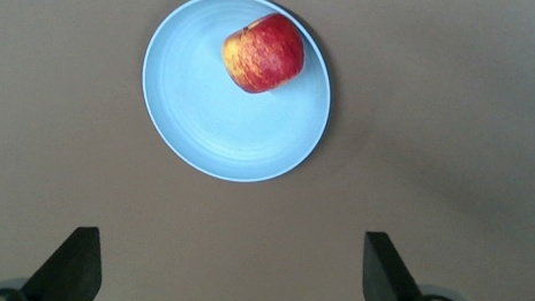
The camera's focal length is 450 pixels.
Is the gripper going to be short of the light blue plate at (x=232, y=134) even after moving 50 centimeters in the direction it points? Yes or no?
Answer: no
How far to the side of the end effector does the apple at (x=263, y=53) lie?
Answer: 0.5 inches to the right.
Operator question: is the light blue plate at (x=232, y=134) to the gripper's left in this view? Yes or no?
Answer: yes
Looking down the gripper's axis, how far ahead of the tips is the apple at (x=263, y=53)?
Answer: Roughly 8.8 inches ahead of the tips.
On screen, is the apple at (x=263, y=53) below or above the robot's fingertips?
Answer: The apple at (x=263, y=53) appears above the robot's fingertips in the shot.
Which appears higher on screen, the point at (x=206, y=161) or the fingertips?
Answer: The point at (x=206, y=161) is higher in the photo.
